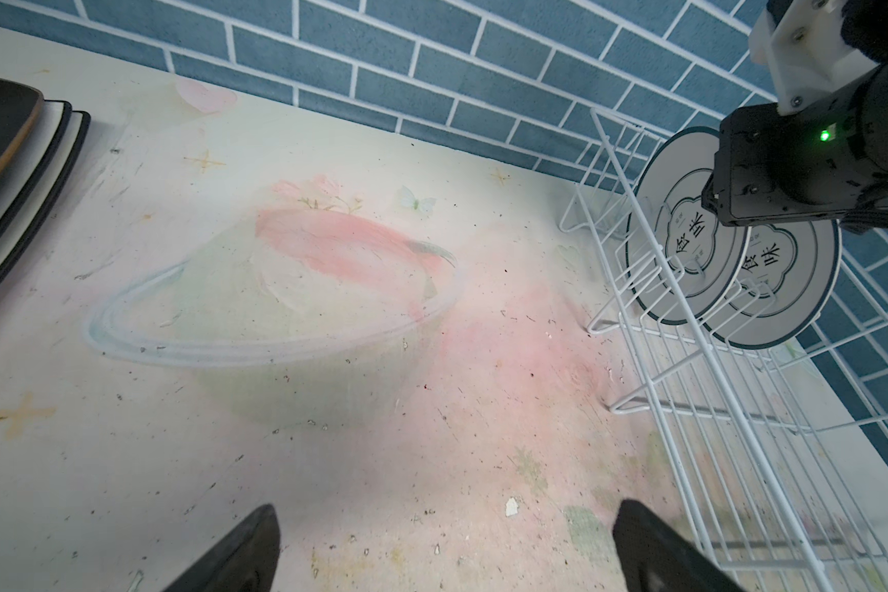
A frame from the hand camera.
I need the distance from the fingertips to the round white plate at (x=703, y=243). I need it in cm. Roughly is fine.
37
